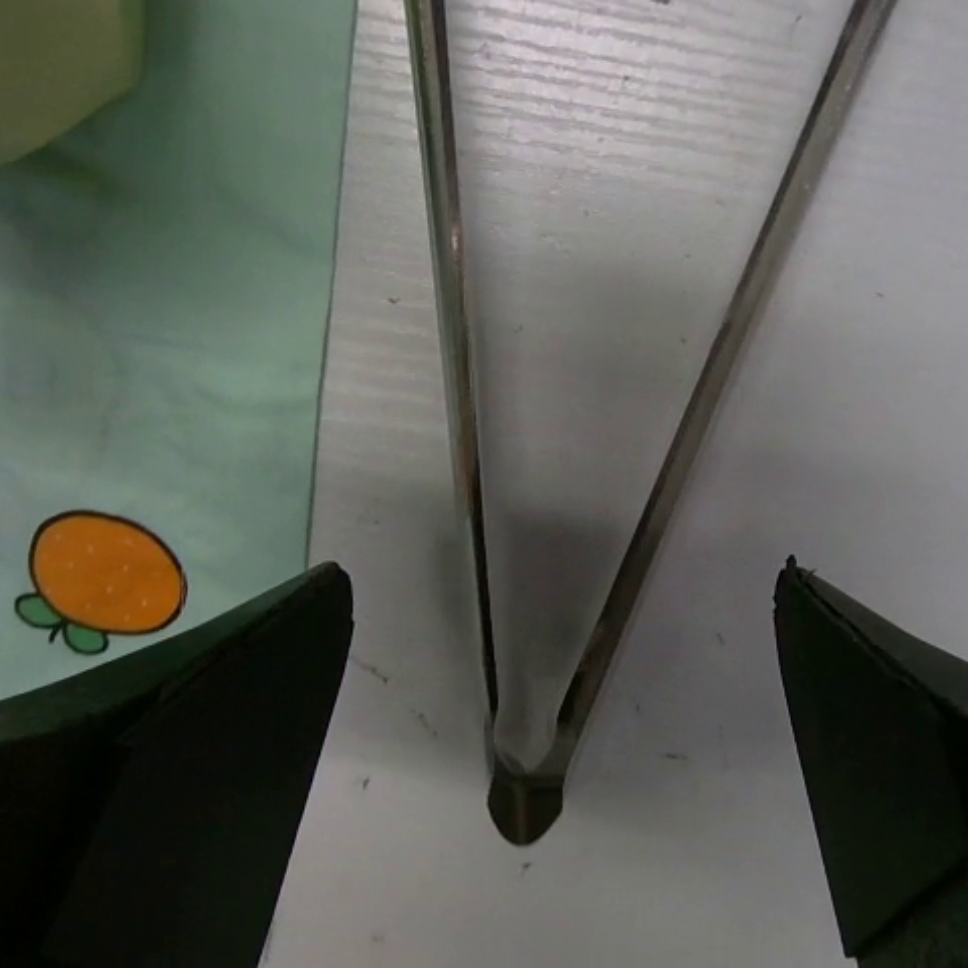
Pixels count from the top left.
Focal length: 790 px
Looking down the gripper's axis, how far ahead of the tips is the pale yellow-green mug near (37, 65)?
1.7 inches.

right of the claw: the pale yellow-green mug near (37, 65)? Answer yes or no.
No.

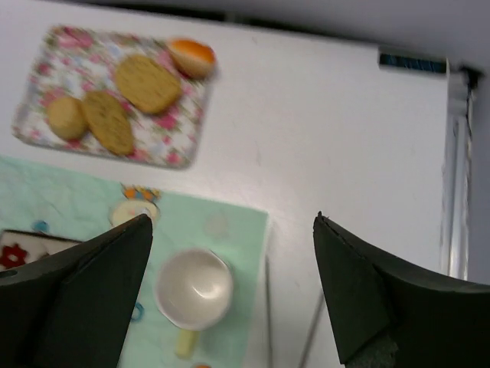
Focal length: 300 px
Looking down the gripper's axis, how far ahead of the tips is the bread near (150, 87)?
13.1 inches.

right of the claw: the bread near (150, 87)? Answer yes or no.
No.

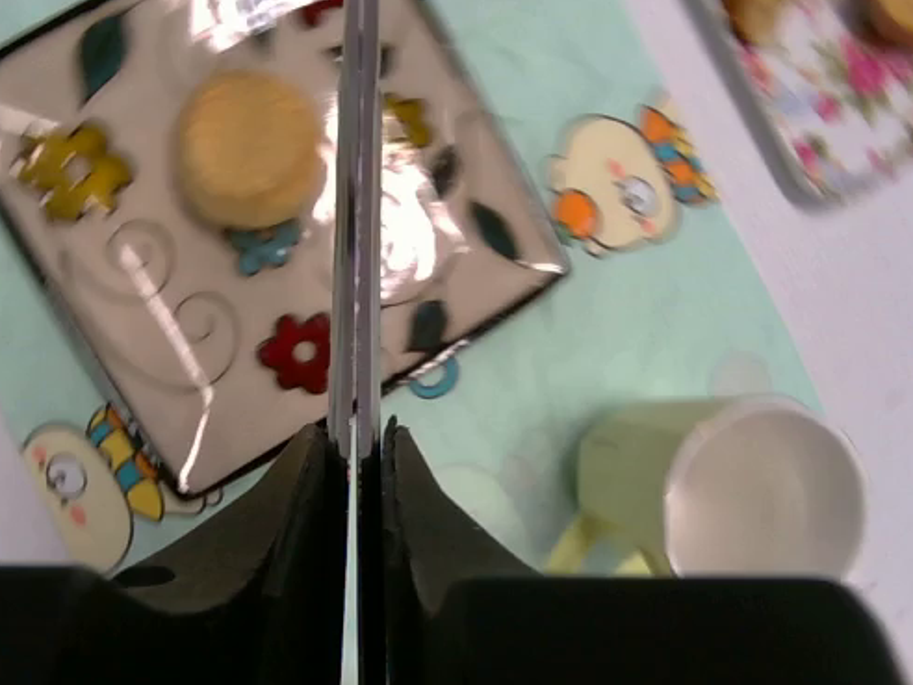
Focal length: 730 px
Looking down the gripper's axis, how far ahead of the tips is the bread near (249, 129)?
7.1 inches.

right of the claw: the bread near (249, 129)? Answer yes or no.
No.

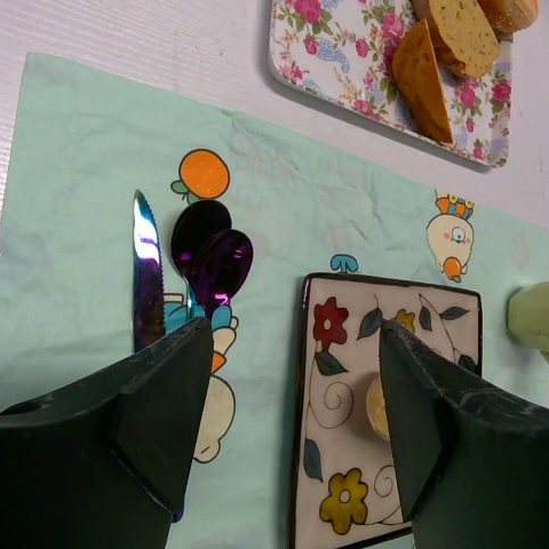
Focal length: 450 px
Looking down the gripper's axis, how far ahead of the tips is the bread near (462, 34)?
14.5 inches.

right of the claw: the shiny purple spoon near (223, 262)? Answer yes or no.
No.

